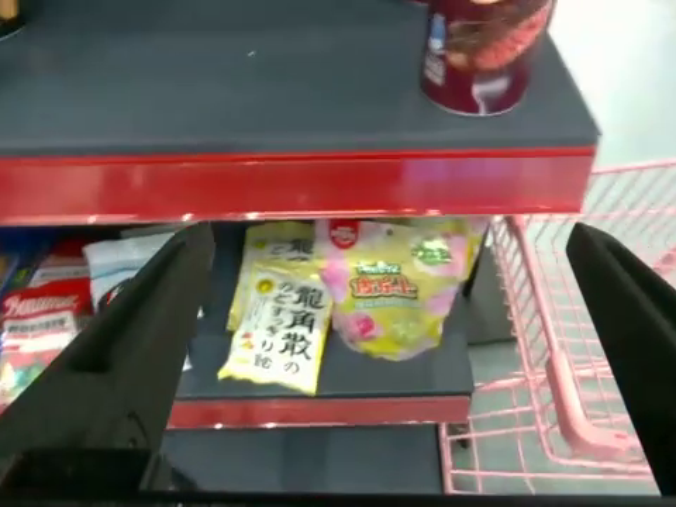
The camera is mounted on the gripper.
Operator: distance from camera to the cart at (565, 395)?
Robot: About 14.9 inches.
